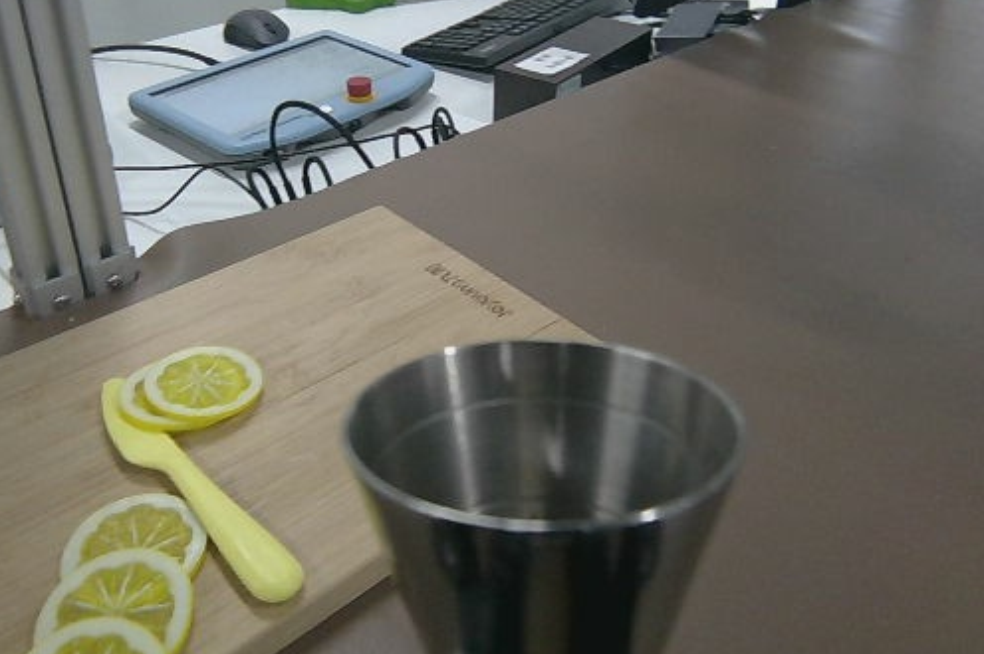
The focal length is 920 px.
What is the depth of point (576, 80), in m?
0.993
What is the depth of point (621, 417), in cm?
17.9
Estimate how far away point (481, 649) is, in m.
0.145
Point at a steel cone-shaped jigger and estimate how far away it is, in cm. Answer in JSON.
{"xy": [546, 478], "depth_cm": 18.1}
